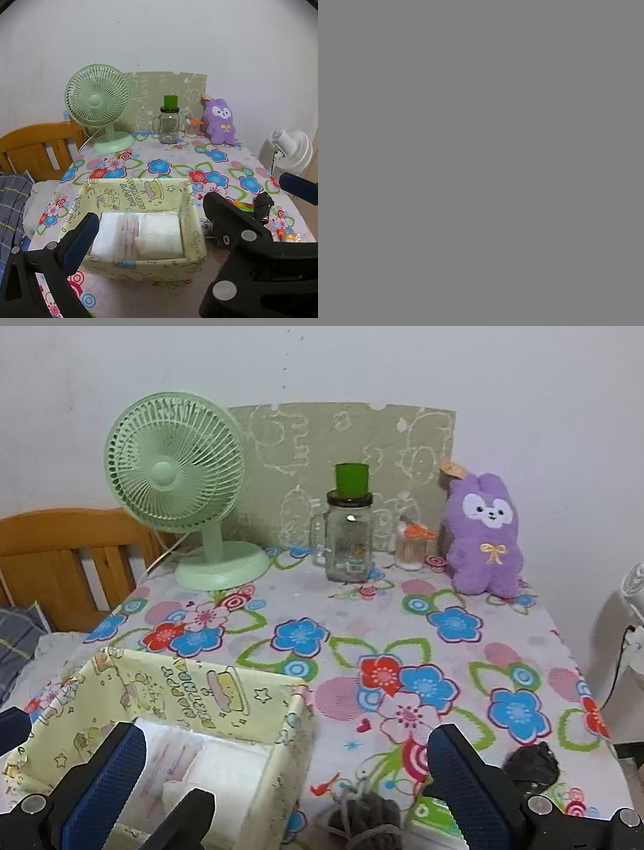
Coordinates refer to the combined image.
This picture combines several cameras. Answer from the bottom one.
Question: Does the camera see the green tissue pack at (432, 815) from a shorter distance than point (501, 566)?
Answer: yes

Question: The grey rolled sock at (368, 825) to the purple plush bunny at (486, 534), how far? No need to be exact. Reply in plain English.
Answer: The vector from the grey rolled sock at (368, 825) to the purple plush bunny at (486, 534) has a length of 48 centimetres.

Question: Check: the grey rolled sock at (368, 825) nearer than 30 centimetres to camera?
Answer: yes

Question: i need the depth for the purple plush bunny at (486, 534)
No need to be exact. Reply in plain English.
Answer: Along the camera's viewing axis, the purple plush bunny at (486, 534) is 55 centimetres out.

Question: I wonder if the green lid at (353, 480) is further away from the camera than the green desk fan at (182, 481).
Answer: yes

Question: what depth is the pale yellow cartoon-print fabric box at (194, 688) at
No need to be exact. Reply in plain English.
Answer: From the lens, the pale yellow cartoon-print fabric box at (194, 688) is about 29 centimetres away.

